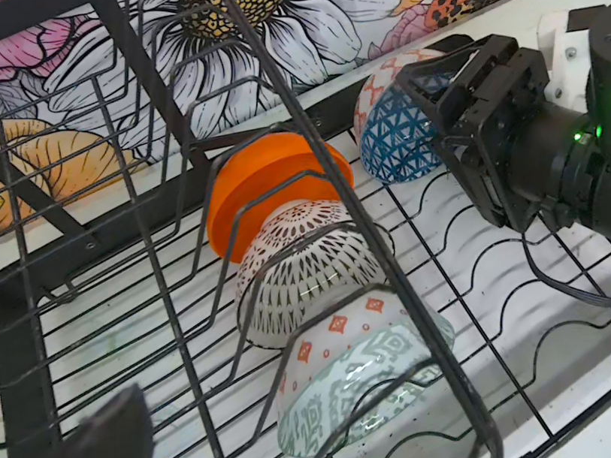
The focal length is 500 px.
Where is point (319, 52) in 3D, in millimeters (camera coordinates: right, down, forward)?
(15, -168, 500)

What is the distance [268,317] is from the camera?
33.5cm

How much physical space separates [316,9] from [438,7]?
151 millimetres

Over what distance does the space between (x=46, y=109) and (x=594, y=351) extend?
1.497 feet

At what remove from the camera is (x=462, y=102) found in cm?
26.9

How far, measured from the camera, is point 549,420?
346 millimetres

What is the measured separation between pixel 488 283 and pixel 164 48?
0.317 m

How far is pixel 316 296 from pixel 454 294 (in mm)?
124

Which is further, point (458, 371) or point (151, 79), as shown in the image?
point (151, 79)

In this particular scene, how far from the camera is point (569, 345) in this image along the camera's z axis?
0.358 m

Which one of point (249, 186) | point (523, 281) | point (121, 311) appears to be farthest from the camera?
point (121, 311)

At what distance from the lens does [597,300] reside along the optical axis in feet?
1.164

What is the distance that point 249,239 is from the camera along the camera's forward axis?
380 mm

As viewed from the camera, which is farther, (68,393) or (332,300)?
(68,393)

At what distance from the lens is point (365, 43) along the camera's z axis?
514 millimetres

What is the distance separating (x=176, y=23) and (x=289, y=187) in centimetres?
17.0

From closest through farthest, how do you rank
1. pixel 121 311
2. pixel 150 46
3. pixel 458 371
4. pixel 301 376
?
pixel 458 371 < pixel 301 376 < pixel 150 46 < pixel 121 311

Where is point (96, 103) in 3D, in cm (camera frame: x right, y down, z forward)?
(-17.0, -10.2, 45.5)

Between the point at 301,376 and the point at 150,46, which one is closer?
the point at 301,376

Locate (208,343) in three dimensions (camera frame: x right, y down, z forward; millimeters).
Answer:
(-69, 77, 432)

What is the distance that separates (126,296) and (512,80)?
1.143 feet

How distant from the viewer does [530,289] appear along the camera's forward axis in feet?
1.230

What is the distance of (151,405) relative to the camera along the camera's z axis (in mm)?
424
